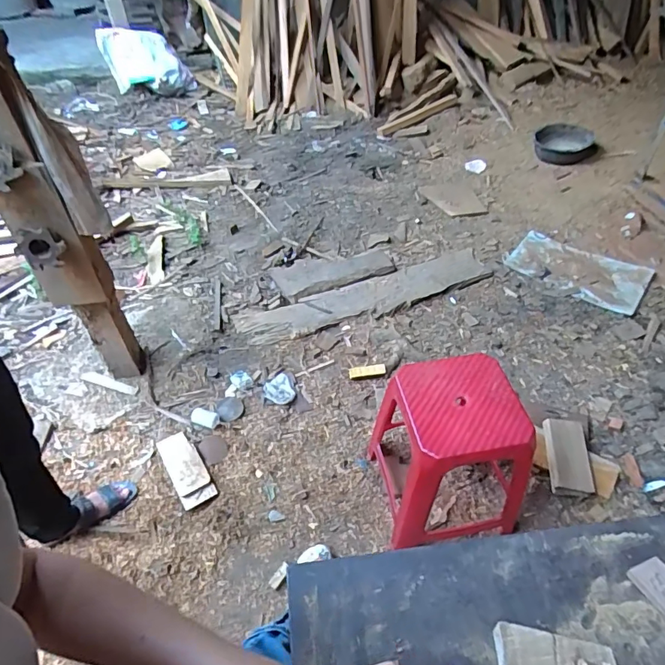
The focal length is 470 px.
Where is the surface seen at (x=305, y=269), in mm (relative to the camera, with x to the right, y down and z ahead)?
(-122, -282, 2095)

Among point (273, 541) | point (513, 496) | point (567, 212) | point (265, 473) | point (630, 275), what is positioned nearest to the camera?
point (513, 496)

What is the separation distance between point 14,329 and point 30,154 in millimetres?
1112

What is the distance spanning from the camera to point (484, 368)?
3.763ft

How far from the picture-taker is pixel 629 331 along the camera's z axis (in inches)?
73.27

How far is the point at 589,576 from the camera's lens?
56.5cm

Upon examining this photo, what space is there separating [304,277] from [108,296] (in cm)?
83.1

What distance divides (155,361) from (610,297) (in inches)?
73.29

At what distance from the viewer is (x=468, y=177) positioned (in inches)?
106.50

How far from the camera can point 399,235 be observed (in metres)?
2.347

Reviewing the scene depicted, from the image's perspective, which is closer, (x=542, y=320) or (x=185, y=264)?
(x=542, y=320)

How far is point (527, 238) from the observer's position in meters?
2.264

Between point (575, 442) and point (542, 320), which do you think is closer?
point (575, 442)

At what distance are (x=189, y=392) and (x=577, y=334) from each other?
1.499 metres

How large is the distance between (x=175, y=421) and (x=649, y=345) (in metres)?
1.791

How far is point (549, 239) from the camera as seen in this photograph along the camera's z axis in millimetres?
2296

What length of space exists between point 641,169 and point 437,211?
1.024m

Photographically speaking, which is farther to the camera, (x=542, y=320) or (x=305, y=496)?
(x=542, y=320)

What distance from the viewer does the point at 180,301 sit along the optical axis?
2000mm

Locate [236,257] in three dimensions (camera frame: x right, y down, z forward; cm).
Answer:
(-45.8, -36.1, 224.9)

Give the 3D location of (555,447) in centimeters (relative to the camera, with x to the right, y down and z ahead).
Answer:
(67.3, 34.9, 141.9)

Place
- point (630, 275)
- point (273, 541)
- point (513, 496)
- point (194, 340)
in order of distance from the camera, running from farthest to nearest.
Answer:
point (630, 275) → point (194, 340) → point (273, 541) → point (513, 496)

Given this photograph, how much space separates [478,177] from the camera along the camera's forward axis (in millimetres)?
2700
